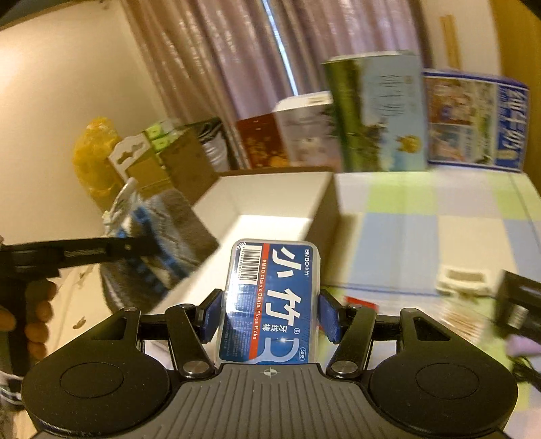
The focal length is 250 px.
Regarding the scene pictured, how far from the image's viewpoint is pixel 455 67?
59.5 cm

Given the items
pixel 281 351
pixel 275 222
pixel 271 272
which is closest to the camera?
pixel 281 351

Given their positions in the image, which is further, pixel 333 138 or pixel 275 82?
pixel 275 82

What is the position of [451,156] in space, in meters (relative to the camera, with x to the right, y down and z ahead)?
(0.435, -0.187, 0.472)

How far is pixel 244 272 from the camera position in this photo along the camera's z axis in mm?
128

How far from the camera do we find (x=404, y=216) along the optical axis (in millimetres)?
426

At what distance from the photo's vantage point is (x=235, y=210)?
57.0cm

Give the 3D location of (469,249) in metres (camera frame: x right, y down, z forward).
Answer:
(0.329, 0.025, 0.324)

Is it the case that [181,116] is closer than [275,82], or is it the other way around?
[275,82]

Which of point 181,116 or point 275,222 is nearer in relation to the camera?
point 275,222

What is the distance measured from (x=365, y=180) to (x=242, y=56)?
125.0cm

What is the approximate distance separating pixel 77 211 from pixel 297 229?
1519mm

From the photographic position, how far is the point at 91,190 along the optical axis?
4.222ft

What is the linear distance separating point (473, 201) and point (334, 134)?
0.341 metres

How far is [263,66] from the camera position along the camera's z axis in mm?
1271

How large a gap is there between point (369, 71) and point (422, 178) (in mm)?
264

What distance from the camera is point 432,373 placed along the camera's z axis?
0.156 feet

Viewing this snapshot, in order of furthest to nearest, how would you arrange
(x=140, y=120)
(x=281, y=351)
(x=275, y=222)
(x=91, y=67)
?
1. (x=140, y=120)
2. (x=91, y=67)
3. (x=275, y=222)
4. (x=281, y=351)

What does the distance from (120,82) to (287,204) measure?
5.743 feet

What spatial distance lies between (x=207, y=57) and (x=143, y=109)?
672mm

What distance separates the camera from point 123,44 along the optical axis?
125.8 cm

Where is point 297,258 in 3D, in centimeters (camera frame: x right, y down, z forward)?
(1.4, 1.2, 13.1)

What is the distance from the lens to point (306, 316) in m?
0.116
